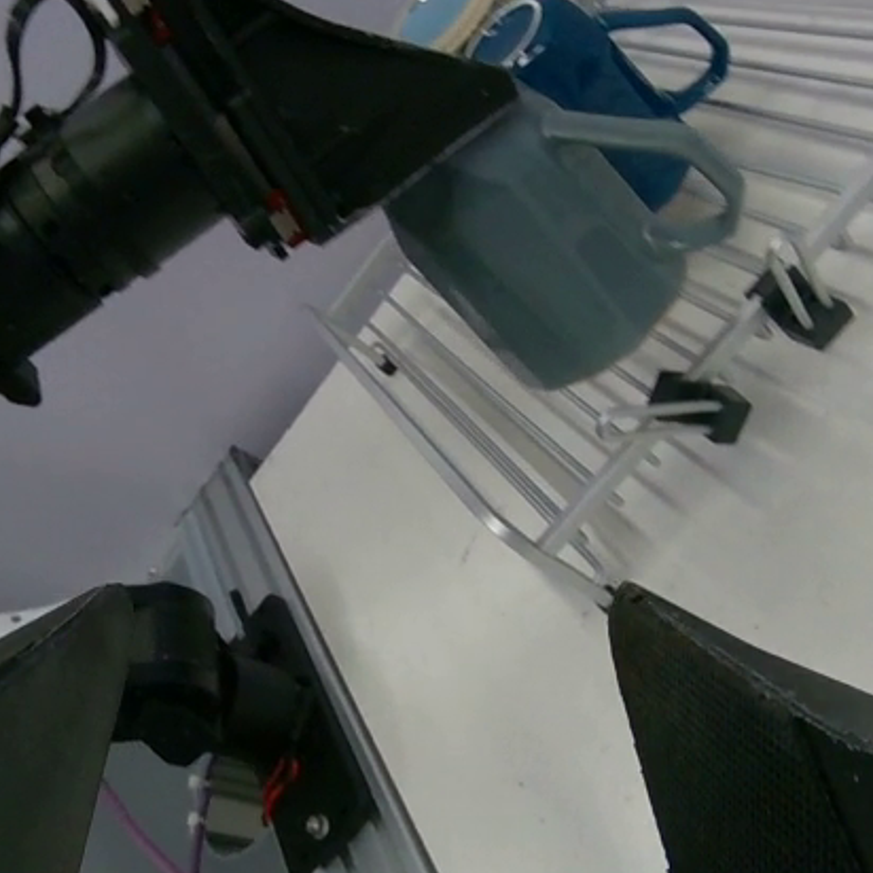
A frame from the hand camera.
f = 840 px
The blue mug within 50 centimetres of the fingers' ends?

yes

